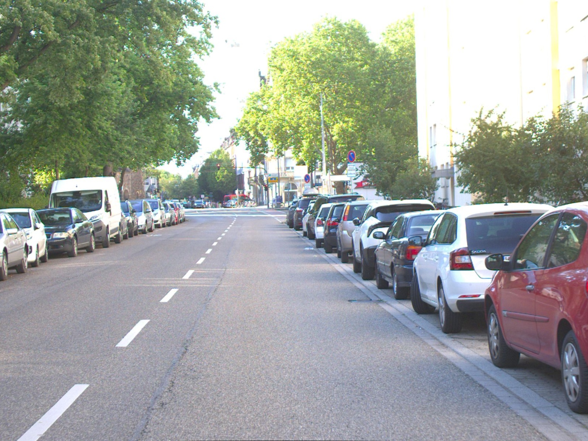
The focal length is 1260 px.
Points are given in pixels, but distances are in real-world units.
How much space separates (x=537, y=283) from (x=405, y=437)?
239 cm

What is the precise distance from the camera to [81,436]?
28.5ft

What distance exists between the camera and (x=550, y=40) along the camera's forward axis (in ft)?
180

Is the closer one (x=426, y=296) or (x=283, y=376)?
(x=283, y=376)

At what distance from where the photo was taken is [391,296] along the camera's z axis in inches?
845

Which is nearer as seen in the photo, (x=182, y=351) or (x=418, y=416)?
(x=418, y=416)

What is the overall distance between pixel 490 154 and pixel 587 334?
37168 millimetres

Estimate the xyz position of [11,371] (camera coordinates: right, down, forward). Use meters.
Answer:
(-2.69, 1.43, 11.95)

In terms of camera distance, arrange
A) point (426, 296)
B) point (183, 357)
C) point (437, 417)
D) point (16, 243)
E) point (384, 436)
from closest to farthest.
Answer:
point (384, 436) → point (437, 417) → point (183, 357) → point (426, 296) → point (16, 243)

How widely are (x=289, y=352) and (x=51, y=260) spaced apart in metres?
18.8

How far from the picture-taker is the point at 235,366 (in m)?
12.3

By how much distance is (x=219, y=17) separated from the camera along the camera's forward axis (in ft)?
161

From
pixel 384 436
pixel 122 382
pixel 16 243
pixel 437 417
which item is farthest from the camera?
pixel 16 243

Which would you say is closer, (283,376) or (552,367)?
(552,367)

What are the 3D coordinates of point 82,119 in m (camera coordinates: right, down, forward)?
(-10.37, -4.94, 61.60)

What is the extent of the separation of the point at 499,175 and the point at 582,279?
37787mm

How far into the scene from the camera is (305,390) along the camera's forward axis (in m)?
10.7

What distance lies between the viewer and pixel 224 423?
911cm

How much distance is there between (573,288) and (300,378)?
121 inches

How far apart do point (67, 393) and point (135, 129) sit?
66102mm

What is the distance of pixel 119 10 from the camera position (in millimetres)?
47265

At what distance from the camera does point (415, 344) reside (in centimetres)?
1405

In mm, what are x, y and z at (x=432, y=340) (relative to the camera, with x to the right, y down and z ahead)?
(1593, 1376, 14534)
